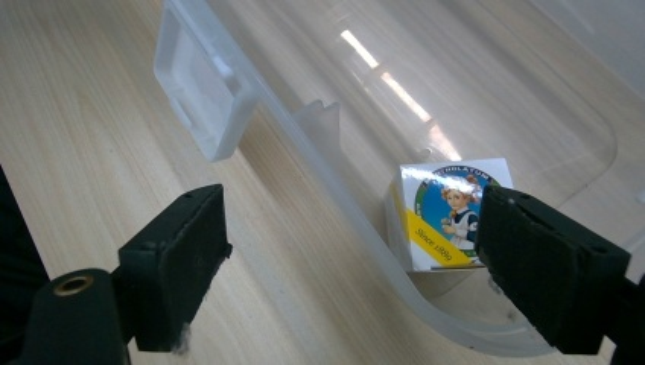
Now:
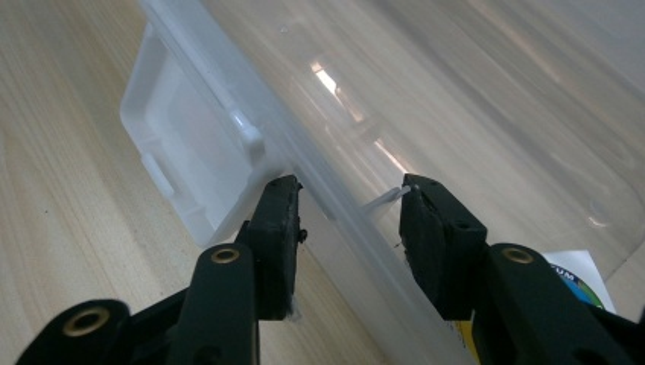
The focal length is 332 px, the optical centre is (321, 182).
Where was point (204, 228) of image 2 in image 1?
[213, 149]
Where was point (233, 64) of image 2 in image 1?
[214, 25]
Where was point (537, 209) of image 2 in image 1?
[509, 142]
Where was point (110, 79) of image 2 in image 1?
[149, 47]
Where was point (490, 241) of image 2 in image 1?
hidden
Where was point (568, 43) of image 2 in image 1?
out of view
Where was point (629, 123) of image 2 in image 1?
[617, 60]
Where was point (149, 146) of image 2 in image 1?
[175, 93]
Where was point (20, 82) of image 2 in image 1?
[85, 54]
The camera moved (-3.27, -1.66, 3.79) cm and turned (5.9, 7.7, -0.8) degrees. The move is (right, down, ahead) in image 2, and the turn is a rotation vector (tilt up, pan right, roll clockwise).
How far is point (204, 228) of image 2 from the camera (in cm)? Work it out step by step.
Same point in image 1: (213, 149)
Lens distortion: small
Corrected for the turn = (213, 149) rotated by (-5.9, -7.7, 0.8) degrees = (162, 181)
Parallax in y = 181 - 228 = -47 px
Pixels from centre = 181 - 182 = -1 px
Depth = (focal length × move down - pixels from centre × move ahead) / parallax = (332 × (-1.66) - (-1) × 3.79) / (-47) = (-551.12 - (-3.79)) / (-47) = -547.33 / (-47) = 11.6 cm
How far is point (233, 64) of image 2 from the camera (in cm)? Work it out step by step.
Same point in image 1: (214, 25)
Lens distortion: small
Corrected for the turn = (214, 25) rotated by (-5.9, -7.7, 0.8) degrees = (170, 56)
Parallax in x = 170 - 233 = -63 px
Pixels from centre = 170 - 321 = -151 px
Depth = (focal length × move right - pixels from centre × move ahead) / parallax = (332 × (-3.27) - (-151) × 3.79) / (-63) = (-1085.64 - (-572.29)) / (-63) = -513.35 / (-63) = 8.1 cm
